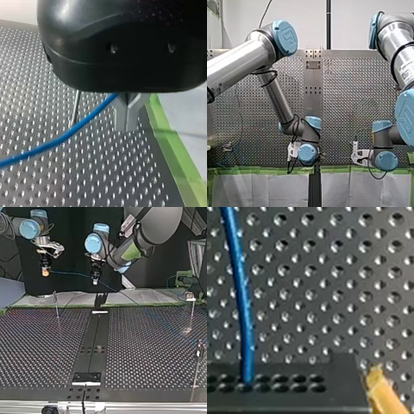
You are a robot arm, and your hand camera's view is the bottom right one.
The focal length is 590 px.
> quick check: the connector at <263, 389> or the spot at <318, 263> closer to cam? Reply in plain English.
The connector at <263, 389> is closer to the camera.
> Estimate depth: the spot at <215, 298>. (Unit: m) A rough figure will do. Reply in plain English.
0.46 metres or so.
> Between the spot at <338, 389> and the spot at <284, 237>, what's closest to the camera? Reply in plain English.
The spot at <338, 389> is the nearer one.
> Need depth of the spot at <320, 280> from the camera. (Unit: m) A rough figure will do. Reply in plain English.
Its depth is about 0.44 metres.
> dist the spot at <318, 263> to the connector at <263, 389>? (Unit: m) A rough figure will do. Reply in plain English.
About 0.32 metres apart.
